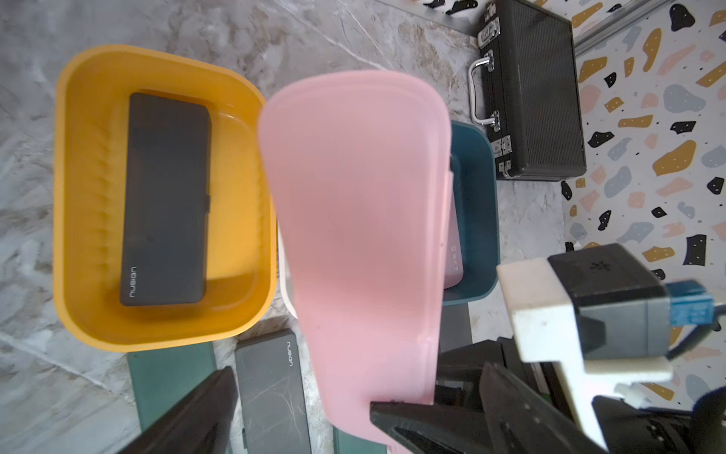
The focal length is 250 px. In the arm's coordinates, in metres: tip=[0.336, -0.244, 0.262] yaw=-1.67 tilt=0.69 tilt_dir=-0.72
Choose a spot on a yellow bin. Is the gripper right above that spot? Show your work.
Yellow bin: at (112, 71)
Spot straight below the gripper: (320, 340)
Offset right in the image ~ -0.145 m
Offset up in the image ~ 0.197 m
Image right, in the arm's axes = (cos(yaw), sin(yaw)) = (cos(-1.67), sin(-1.67)) = (-0.099, -0.995)
Image up, in the arm's axes = (-sin(yaw), cos(yaw)) = (0.995, -0.099)
Move = offset right * image right + offset up * image up = -0.145 * (-0.099, -0.995) + 0.197 * (0.995, -0.099) = (0.210, 0.125) m
New position = tip + move = (0.336, -0.244) + (0.210, 0.125) = (0.546, -0.119) m
Distance to move = sqrt(0.210**2 + 0.125**2) = 0.244 m
Lined up (within 0.02 m)? 0.244 >= 0.02, so no
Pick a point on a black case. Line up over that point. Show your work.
Black case: at (167, 161)
Spot straight below the gripper: (320, 340)
Offset right in the image ~ -0.107 m
Offset up in the image ~ 0.131 m
Image right, in the arm's axes = (cos(yaw), sin(yaw)) = (cos(-1.67), sin(-1.67)) = (-0.099, -0.995)
Image up, in the arm's axes = (-sin(yaw), cos(yaw)) = (0.995, -0.099)
Move = offset right * image right + offset up * image up = -0.107 * (-0.099, -0.995) + 0.131 * (0.995, -0.099) = (0.141, 0.093) m
New position = tip + move = (0.336, -0.244) + (0.141, 0.093) = (0.477, -0.151) m
Distance to move = sqrt(0.141**2 + 0.093**2) = 0.169 m
Lined up before moving (within 0.02 m)? 0.169 >= 0.02, so no
